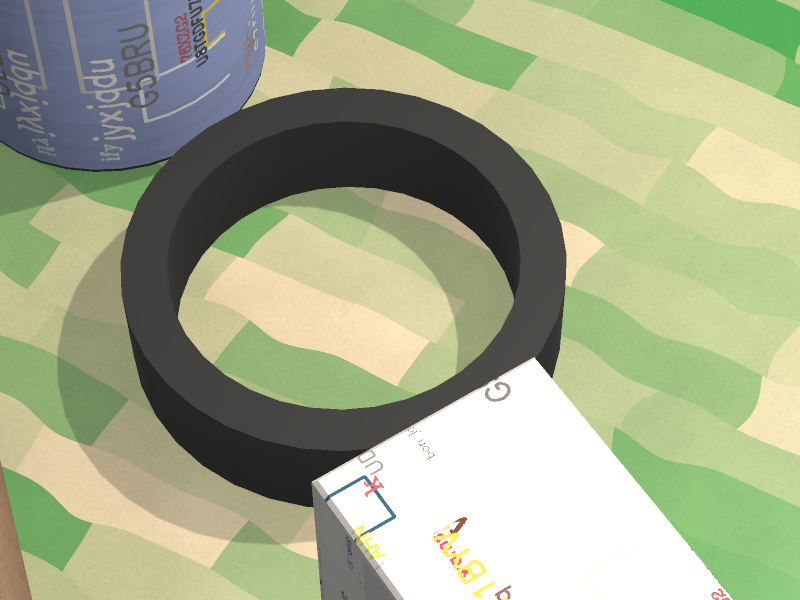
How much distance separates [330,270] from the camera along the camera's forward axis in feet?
1.649

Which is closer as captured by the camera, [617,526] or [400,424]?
[617,526]

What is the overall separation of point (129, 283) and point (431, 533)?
14.0cm

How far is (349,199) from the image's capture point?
1.686 feet

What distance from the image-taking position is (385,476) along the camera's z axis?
359 millimetres

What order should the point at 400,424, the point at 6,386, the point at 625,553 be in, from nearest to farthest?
the point at 625,553 < the point at 400,424 < the point at 6,386

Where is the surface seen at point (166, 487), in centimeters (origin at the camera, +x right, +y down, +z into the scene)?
(-5.0, 4.0, 47.1)

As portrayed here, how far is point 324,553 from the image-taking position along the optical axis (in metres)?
0.375

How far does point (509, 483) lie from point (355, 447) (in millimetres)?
94

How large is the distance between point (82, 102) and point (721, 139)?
15.0 centimetres

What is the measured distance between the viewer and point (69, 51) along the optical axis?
479 millimetres

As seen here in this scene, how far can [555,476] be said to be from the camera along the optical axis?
359mm

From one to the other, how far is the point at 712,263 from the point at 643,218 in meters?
0.020

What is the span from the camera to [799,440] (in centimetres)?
47.6

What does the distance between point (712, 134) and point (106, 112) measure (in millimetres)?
142

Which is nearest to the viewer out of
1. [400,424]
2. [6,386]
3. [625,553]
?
[625,553]

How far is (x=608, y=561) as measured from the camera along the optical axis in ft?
1.148

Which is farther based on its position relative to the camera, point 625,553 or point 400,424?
point 400,424

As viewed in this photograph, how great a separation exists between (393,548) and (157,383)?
0.125m

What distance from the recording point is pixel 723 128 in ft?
1.722

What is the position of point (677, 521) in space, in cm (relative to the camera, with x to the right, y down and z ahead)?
(5.8, 4.7, 46.5)

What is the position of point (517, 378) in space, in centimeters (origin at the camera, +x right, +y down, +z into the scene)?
(2.0, 1.3, 37.0)

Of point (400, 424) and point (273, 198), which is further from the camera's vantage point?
point (273, 198)
